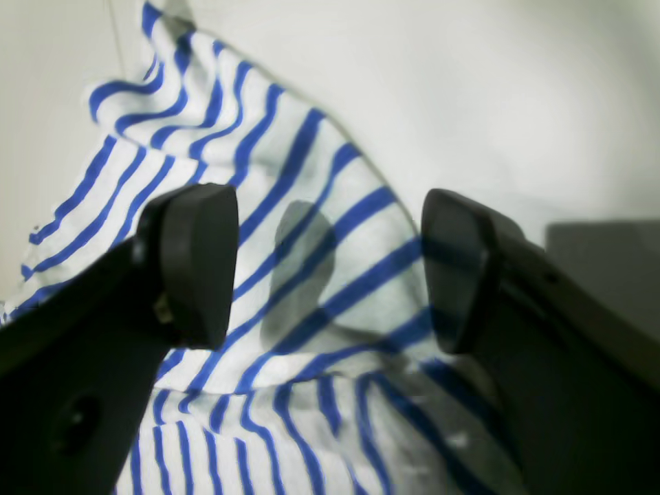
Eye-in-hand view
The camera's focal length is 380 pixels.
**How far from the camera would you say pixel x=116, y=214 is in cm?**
18.8

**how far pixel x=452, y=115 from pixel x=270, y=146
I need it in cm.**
6.6

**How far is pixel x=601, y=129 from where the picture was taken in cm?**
10.5

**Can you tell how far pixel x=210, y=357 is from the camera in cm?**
15.6

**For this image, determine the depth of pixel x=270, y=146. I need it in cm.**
14.4

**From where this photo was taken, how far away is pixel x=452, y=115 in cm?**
12.3

